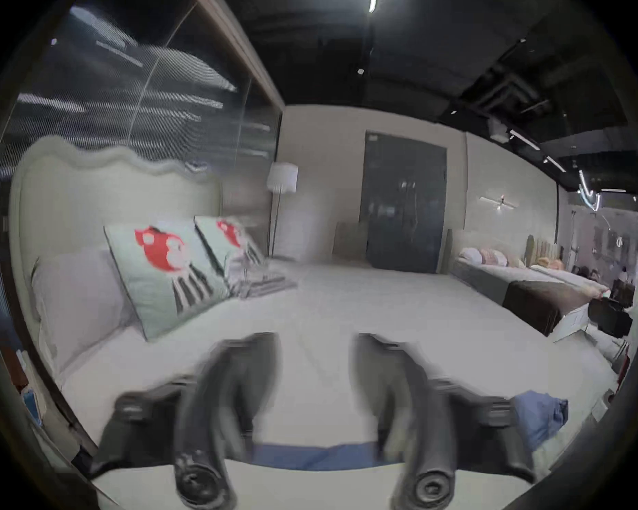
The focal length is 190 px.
From the camera, how far is the spot at pixel (x=411, y=245)? Use a full sentence. -> Seen from the camera, the spot at pixel (x=411, y=245) lies at a depth of 2.90 m.
From the camera, how far is the spot at pixel (x=217, y=182)? Use a full sentence. -> Seen from the camera, the spot at pixel (x=217, y=182) lies at a depth of 1.38 m.
From the camera, how far is the spot at pixel (x=287, y=370)? Use a full sentence. -> Seen from the camera, the spot at pixel (x=287, y=370) lies at a depth of 0.41 m.
From the camera, how far is the spot at pixel (x=424, y=103)? Use a full sentence. -> Seen from the camera, the spot at pixel (x=424, y=103) lies at a depth of 2.02 m.
From the camera, how far is the spot at pixel (x=201, y=354)? Use a full sentence. -> Seen from the camera, the spot at pixel (x=201, y=354) lies at a depth of 0.40 m.
From the camera, how far is the spot at pixel (x=396, y=179)? Use a full sentence. -> Seen from the camera, the spot at pixel (x=396, y=179) lies at a depth of 2.74 m.
Checking: how far is the spot at pixel (x=387, y=170) from my camera right now? Use a full sentence. -> Measured from the camera, the spot at pixel (x=387, y=170) is 2.73 m away.
Give the 3D distance separating the spot at pixel (x=217, y=182) and the spot at pixel (x=396, y=179). Use a full sentence. -> The Euclidean distance from the spot at pixel (x=217, y=182) to the spot at pixel (x=396, y=179) measures 2.52 m.
